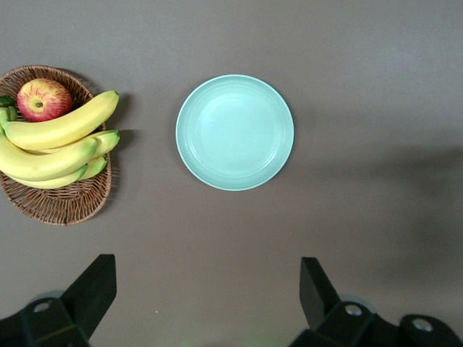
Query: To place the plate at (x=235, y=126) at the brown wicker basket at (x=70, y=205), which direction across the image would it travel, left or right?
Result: left
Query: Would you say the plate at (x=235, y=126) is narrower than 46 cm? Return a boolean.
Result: true
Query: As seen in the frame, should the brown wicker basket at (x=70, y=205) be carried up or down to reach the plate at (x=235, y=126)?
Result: up
